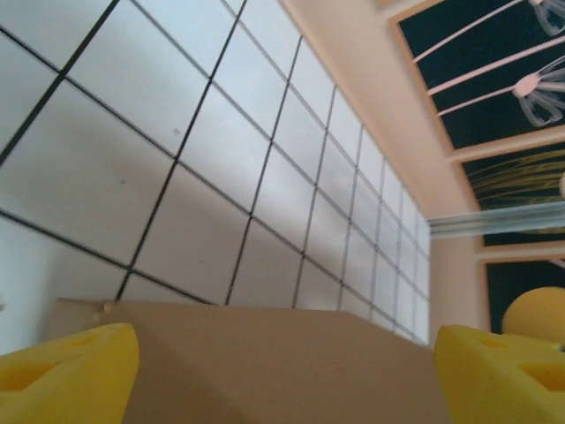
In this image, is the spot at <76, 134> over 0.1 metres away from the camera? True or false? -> true
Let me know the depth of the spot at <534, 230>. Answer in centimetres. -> I'd say 80.6 centimetres.
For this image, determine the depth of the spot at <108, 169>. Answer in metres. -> Estimated at 0.251 metres.
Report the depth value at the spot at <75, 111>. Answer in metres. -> I'd say 0.238 metres.
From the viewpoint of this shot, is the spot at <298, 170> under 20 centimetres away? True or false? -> false
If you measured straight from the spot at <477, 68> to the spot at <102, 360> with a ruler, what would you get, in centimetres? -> About 62.7 centimetres.
